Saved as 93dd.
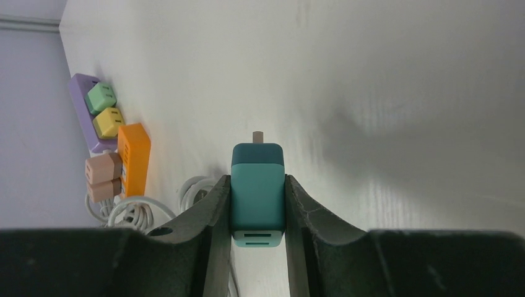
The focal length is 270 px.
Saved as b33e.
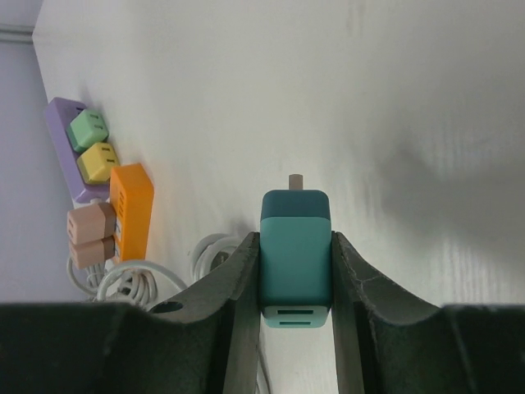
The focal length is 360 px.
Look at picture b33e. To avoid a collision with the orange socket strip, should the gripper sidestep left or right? Right
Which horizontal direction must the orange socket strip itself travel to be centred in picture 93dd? Right
